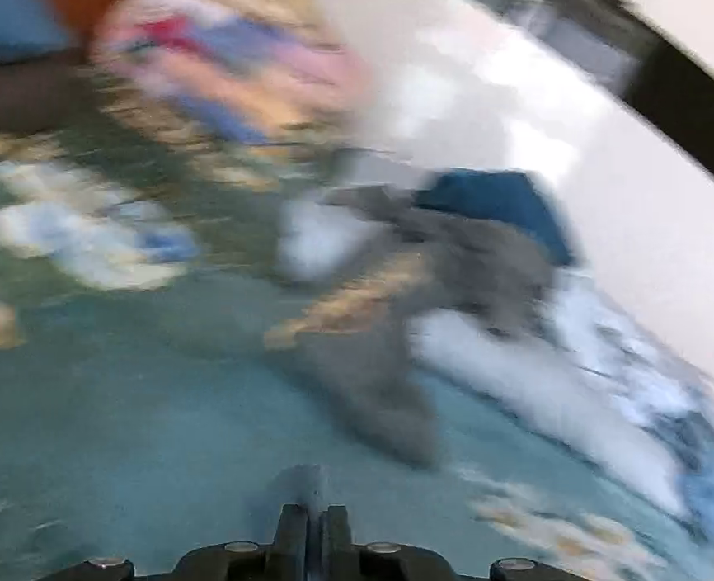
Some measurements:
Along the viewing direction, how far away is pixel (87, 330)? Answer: 13.6 in
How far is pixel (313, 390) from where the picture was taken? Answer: 16.6 in
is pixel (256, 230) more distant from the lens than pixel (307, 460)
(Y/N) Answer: Y
